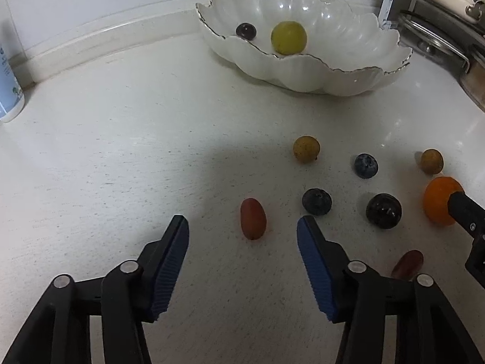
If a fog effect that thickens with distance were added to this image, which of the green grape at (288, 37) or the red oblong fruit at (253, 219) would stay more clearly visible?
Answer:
the red oblong fruit
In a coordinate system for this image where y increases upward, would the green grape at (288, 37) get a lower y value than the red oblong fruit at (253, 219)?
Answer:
no
